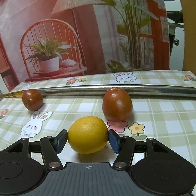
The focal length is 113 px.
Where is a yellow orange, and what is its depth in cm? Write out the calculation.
Location: (88, 134)
Endpoints: (67, 138), (108, 132)
Size in the image = sqrt((108 - 67)^2 + (138 - 132)^2) = 41 px
Actual size: about 5.0 cm
Distance = focal length * actual size / size in the image = 113 * 5.0 / 41 = 13.8 cm
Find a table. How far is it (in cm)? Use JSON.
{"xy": [148, 110], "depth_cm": 25.1}
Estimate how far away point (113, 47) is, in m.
0.61
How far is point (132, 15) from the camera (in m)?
0.46
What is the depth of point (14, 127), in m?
0.32
